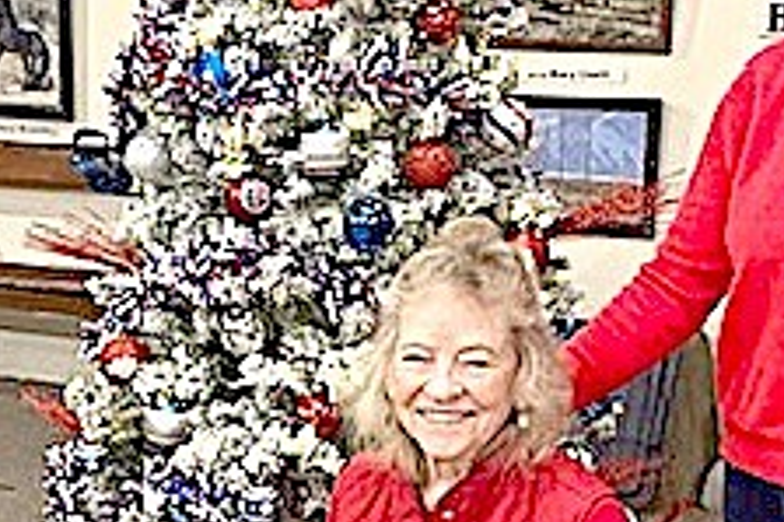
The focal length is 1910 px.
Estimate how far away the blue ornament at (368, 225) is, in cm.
251.2
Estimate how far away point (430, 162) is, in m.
2.52
